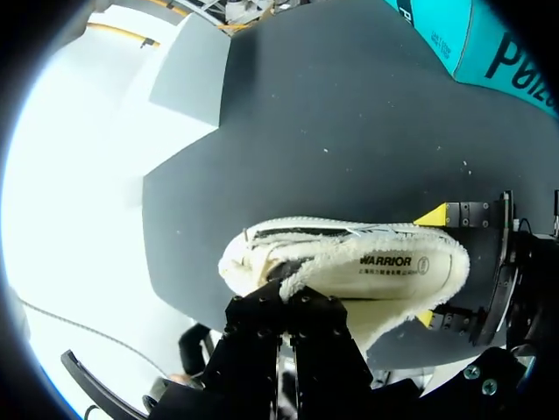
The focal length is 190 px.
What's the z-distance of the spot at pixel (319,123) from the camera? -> 20.4 centimetres
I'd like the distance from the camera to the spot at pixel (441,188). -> 13.7 centimetres
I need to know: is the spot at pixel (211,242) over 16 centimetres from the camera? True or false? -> true
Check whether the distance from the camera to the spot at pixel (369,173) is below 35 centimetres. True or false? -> true
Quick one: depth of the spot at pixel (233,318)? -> 7.3 centimetres
